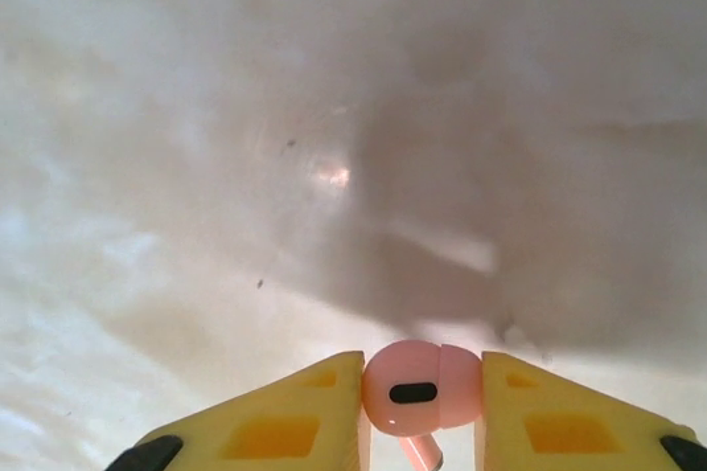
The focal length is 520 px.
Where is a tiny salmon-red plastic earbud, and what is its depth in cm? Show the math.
Position in the image: (422, 386)
Opposite edges: (372, 357), (461, 424)
Size in pixels = √((461 - 372)² + (424 - 357)²) = 111 px
True size ≈ 1.8 cm
Distance from the camera = focal length · true size / size in pixels = 520 · 1.8 / 111 = 8.4 cm
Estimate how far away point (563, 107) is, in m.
0.077
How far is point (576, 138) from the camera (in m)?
0.079
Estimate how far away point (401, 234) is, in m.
0.093
